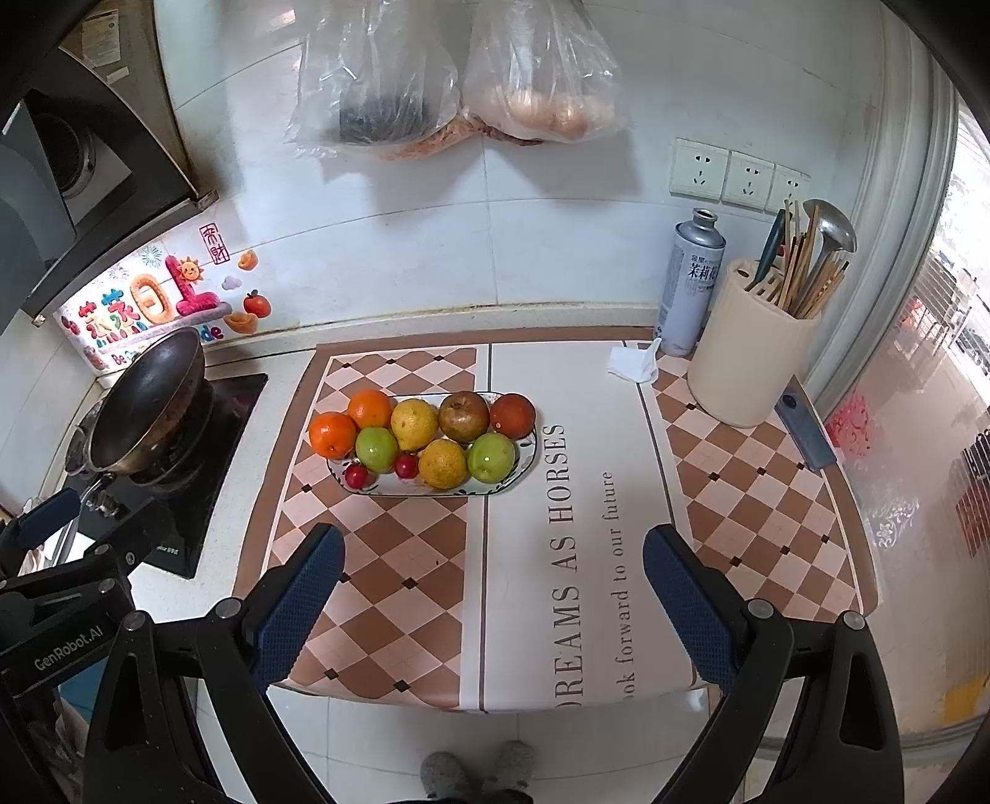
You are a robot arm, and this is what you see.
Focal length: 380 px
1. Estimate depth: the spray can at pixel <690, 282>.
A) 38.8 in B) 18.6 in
B) 18.6 in
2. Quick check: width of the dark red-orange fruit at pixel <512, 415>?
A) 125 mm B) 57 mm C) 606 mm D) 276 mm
B) 57 mm
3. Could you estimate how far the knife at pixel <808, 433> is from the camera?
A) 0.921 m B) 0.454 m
B) 0.454 m
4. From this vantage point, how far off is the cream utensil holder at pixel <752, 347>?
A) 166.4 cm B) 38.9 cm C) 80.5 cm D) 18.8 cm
B) 38.9 cm
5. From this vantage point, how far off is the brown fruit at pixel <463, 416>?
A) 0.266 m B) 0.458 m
B) 0.458 m
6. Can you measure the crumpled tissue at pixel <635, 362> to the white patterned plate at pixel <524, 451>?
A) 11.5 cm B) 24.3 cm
B) 24.3 cm
